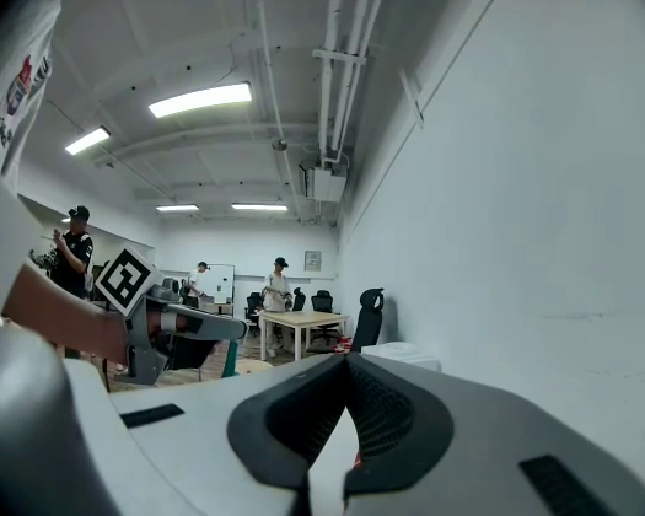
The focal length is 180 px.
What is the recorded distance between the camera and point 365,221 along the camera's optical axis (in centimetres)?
225.2

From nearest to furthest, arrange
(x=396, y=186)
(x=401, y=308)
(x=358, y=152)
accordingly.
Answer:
(x=401, y=308) → (x=396, y=186) → (x=358, y=152)

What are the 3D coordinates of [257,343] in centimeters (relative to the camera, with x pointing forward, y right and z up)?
(375.7, -143.9, -182.2)

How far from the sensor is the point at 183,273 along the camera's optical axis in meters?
5.150

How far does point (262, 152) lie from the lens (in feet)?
10.051

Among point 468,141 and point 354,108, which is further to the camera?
point 354,108

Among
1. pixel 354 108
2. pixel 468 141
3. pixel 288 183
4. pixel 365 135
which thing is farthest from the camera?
pixel 288 183

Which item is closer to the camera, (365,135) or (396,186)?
(396,186)

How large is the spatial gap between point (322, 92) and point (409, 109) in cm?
78.6

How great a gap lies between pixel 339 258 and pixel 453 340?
435.4 cm

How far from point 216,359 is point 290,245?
348.1 cm

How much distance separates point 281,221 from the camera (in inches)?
214.11

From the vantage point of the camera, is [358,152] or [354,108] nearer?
[354,108]

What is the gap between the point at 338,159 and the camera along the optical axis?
7.285 ft

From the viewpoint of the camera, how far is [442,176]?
0.707m

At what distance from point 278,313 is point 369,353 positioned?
241.5 centimetres

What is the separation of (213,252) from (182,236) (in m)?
1.253

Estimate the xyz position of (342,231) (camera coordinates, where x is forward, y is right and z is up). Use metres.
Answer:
(4.614, 0.485, 0.666)

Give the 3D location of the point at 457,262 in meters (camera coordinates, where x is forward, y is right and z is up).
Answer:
(0.620, 0.532, -0.014)

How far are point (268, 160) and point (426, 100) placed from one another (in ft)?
10.190

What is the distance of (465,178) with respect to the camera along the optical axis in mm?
566

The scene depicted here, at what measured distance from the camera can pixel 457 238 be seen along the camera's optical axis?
0.622 m

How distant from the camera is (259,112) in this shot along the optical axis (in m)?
2.290
